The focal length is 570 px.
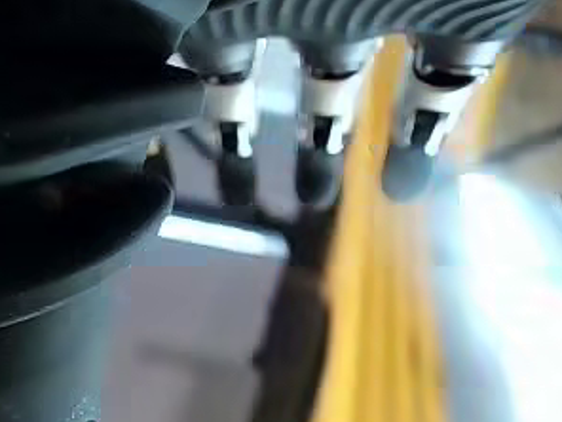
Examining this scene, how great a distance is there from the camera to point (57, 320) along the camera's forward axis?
69mm

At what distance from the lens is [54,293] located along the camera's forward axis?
0.06 m

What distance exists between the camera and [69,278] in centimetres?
6.1

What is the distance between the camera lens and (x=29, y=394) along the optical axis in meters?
0.07

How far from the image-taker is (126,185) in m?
0.07

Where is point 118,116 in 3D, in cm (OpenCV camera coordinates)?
(-1.7, -1.0, 6.2)

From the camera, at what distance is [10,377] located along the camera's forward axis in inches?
2.70

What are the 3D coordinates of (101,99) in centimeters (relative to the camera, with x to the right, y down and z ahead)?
(-1.9, -1.1, 6.0)

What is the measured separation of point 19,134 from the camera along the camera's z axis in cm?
5.4

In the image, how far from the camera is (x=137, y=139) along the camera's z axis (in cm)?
6.7

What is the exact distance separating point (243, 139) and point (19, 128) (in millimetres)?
106

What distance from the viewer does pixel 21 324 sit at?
65 millimetres

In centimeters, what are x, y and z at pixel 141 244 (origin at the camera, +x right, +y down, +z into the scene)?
(-1.7, 0.4, 7.1)
